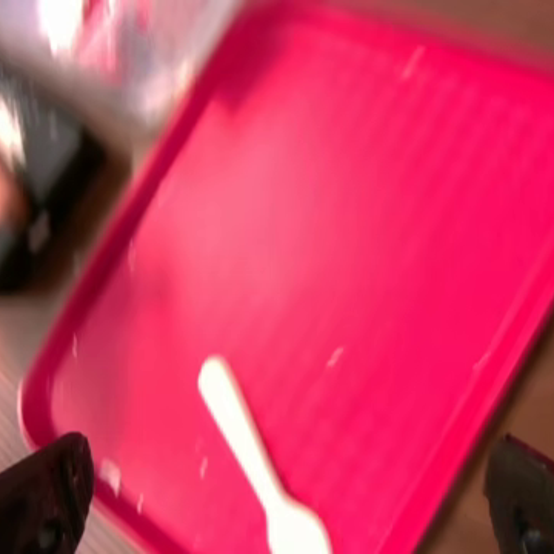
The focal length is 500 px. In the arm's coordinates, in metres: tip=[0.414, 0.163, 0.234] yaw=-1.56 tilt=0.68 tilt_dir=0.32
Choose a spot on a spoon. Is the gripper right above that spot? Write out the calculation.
Spoon: at (296, 528)
Going straight down, the gripper lands at: (379, 405)
Error right in the image ≈ -0.055 m
Error up in the image ≈ -0.078 m
Image right, in the arm's axes = (cos(yaw), sin(yaw)) = (cos(-1.56), sin(-1.56)) = (0.011, -1.000)
Image up, in the arm's axes = (-sin(yaw), cos(yaw)) = (1.000, 0.011)
Move = error right * image right + error up * image up = -0.055 * (0.011, -1.000) + (-0.078) * (1.000, 0.011) = (-0.079, 0.054) m
Goal = tip + move = (0.414, 0.163) + (-0.079, 0.054) = (0.335, 0.217) m
Length of the move = sqrt((-0.079)^2 + 0.054^2) = 0.096 m
Lined up (within 0.02 m)? 0.096 >= 0.02, so no
